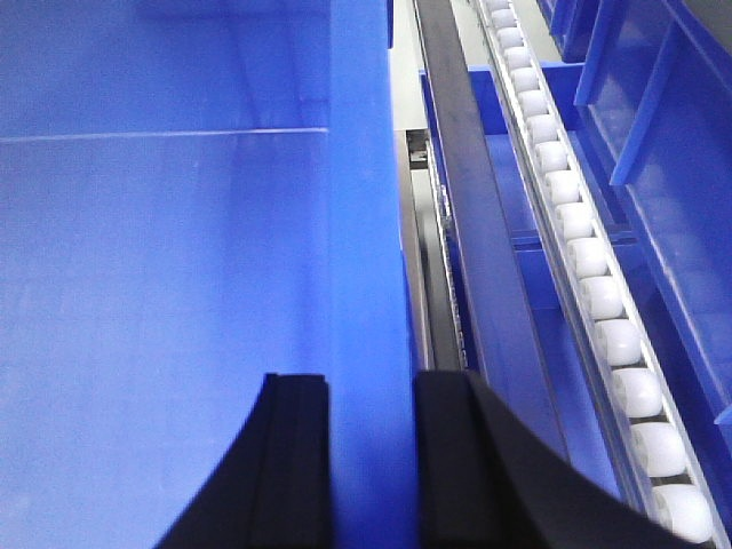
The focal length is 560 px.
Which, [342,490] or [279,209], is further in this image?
[279,209]

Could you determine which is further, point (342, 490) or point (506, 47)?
point (506, 47)

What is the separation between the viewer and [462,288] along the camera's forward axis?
13.93 inches

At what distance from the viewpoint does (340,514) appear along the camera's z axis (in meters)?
0.094

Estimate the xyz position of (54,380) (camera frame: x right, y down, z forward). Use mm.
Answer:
(-148, 59, 272)

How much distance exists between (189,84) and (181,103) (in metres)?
0.016

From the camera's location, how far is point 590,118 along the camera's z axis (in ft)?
1.901

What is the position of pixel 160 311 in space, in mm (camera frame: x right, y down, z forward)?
(-102, 27, 284)

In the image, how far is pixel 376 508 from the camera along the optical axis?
9.4cm

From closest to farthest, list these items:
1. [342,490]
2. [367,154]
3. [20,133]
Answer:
[342,490], [367,154], [20,133]

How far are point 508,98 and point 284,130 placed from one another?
0.282 meters

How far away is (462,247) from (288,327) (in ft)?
0.461

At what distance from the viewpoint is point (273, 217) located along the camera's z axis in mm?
304

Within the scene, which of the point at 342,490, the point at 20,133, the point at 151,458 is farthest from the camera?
the point at 20,133

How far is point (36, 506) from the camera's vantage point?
0.247m

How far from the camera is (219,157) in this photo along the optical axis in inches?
12.60

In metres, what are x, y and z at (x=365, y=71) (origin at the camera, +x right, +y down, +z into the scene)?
(0.000, -0.063, 0.190)

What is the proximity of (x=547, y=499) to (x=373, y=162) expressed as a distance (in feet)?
0.368

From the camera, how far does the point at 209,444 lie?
255 mm

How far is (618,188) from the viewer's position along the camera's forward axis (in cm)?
49.5

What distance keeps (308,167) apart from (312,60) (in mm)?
59

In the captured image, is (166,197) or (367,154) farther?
(166,197)

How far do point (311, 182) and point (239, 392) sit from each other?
0.123 metres
